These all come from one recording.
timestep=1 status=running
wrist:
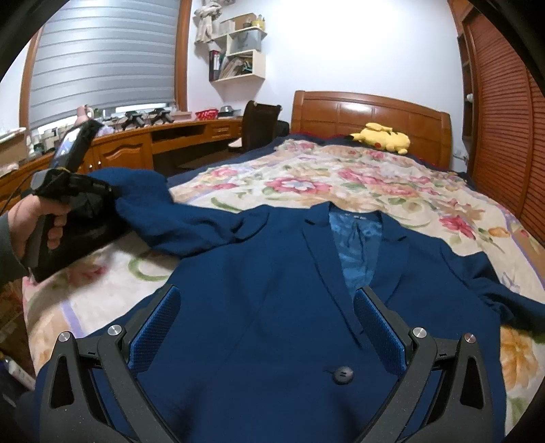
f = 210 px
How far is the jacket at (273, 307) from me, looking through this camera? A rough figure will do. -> 22 cm.
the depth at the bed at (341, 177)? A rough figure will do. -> 78 cm.
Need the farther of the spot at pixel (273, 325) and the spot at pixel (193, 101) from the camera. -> The spot at pixel (193, 101).
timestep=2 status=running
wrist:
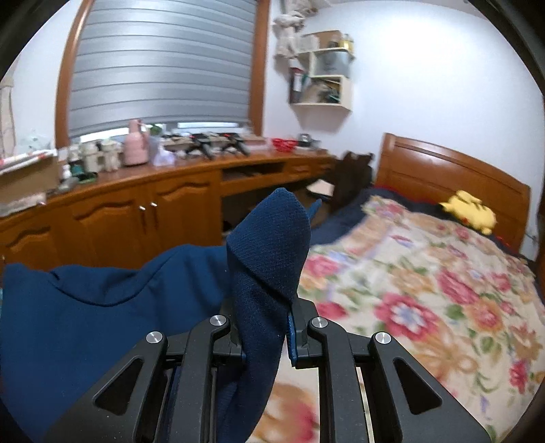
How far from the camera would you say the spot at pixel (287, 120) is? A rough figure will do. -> 178 cm.
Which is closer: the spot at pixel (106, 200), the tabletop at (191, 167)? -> The spot at pixel (106, 200).
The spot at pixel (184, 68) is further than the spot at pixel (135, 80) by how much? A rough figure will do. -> 19 cm.
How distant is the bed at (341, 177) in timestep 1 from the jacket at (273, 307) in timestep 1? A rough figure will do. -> 68 cm.
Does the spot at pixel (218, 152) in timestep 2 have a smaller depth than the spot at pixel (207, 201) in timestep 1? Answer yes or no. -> No.
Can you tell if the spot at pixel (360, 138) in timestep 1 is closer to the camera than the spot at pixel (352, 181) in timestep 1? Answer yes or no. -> No.
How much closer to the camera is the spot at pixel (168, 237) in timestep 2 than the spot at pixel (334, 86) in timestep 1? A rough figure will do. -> 62 cm.
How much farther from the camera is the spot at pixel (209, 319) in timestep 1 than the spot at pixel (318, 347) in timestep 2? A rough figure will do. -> 13 cm.
